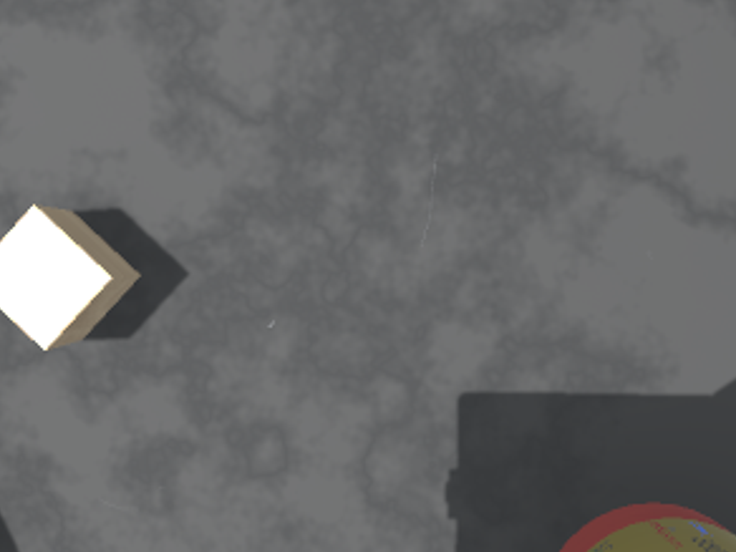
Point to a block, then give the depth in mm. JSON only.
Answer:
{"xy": [54, 276], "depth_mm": 222}

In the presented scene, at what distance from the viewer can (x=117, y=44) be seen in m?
0.25

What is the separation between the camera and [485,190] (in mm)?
253

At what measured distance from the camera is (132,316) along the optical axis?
25.3 cm

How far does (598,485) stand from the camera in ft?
0.84

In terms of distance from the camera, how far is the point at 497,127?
0.830ft

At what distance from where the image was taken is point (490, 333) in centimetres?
25.4

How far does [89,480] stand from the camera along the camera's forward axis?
25.4 centimetres

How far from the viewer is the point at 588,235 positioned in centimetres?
25.4
